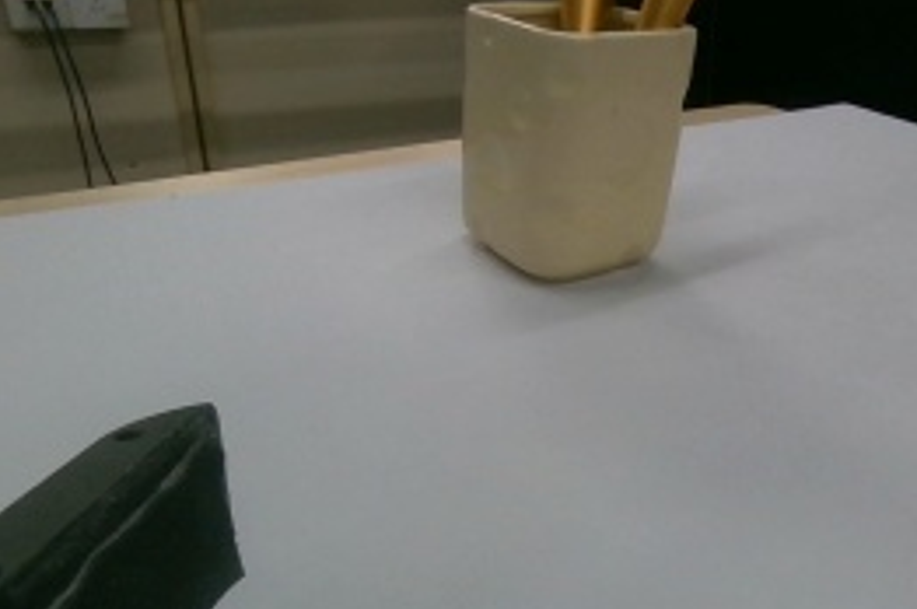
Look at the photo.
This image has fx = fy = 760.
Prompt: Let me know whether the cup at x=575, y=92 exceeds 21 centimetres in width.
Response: nope

